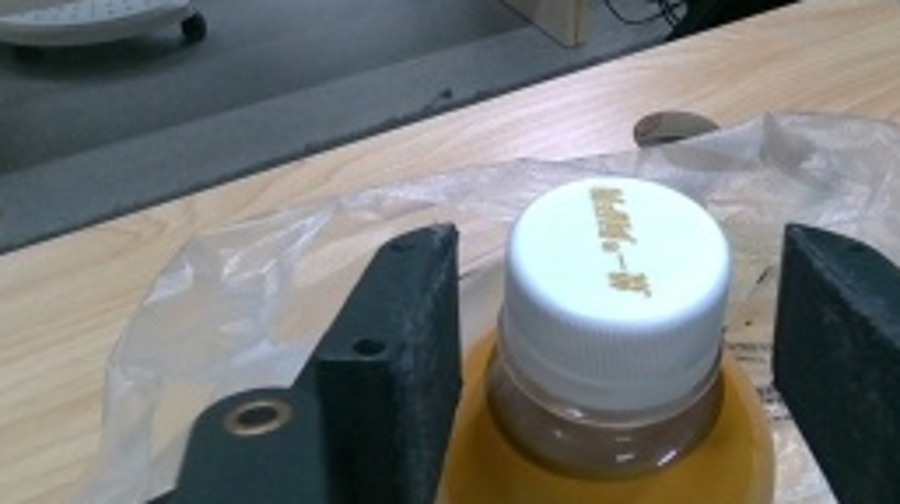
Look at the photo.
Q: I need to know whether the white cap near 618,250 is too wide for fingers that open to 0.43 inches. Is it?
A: yes
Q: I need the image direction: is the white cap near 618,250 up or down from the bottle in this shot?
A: up
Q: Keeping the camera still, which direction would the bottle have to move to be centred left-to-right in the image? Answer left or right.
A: left
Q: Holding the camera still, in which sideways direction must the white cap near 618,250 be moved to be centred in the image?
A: left
